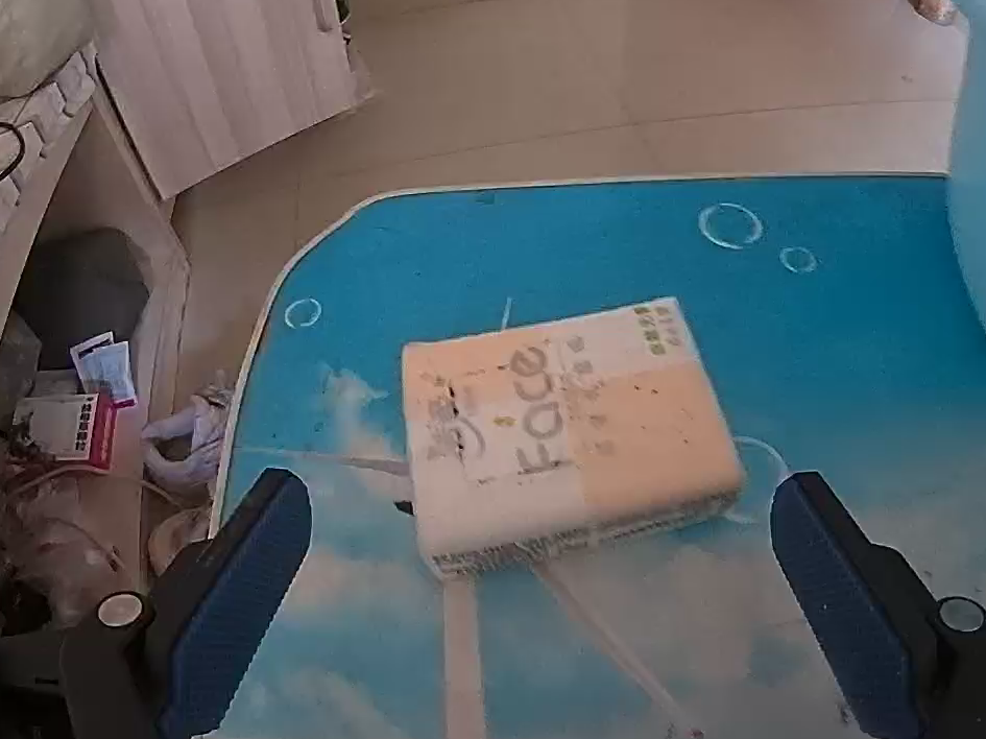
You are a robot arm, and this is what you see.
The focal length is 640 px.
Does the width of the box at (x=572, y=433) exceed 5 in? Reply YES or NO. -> NO
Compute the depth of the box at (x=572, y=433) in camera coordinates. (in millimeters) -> 119 mm
